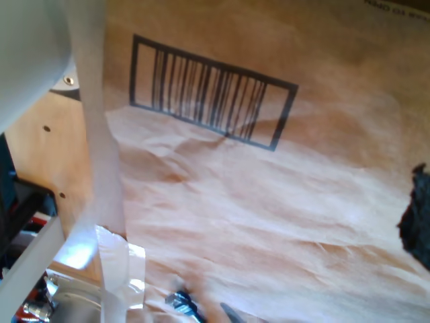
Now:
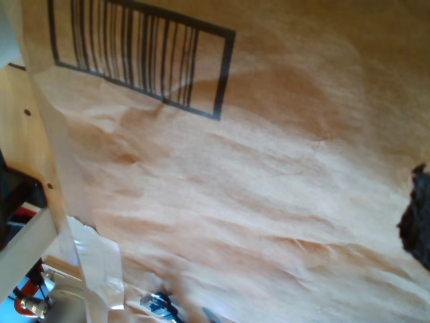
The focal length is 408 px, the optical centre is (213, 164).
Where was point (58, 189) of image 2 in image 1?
[72, 198]
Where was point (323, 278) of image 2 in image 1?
[339, 274]
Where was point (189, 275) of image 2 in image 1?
[211, 275]
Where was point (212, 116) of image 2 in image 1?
[268, 147]
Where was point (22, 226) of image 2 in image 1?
[33, 234]
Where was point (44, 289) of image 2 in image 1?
[46, 292]
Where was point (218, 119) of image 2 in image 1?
[273, 150]
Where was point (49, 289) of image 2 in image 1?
[51, 293]
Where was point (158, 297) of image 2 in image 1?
[180, 296]
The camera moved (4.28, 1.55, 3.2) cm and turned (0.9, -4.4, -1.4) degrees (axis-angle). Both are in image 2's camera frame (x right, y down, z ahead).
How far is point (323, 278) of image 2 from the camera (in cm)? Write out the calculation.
In image 1: (339, 274)
Lens distortion: small
Without the rotation = (339, 274) rotated by (-0.9, 4.4, 1.4) degrees = (372, 288)
Shift in x = 372 - 323 = 49 px
Pixels from centre = 372 - 213 = 159 px
Depth = (focal length * move right - pixels from centre * move ahead) / shift = (408 * 4.28 - 159 * 3.2) / 49 = (1746.24 - 508.8) / 49 = 1237.44 / 49 = 25.3 cm
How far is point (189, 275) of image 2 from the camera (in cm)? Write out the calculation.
In image 1: (211, 275)
Lens distortion: small
Without the rotation = (211, 275) rotated by (-0.9, 4.4, 1.4) degrees = (240, 282)
Shift in x = 240 - 189 = 51 px
Pixels from centre = 240 - 213 = 27 px
Depth = (focal length * move right - pixels from centre * move ahead) / shift = (408 * 4.28 - 27 * 3.2) / 51 = (1746.24 - 86.4) / 51 = 1659.84 / 51 = 32.5 cm
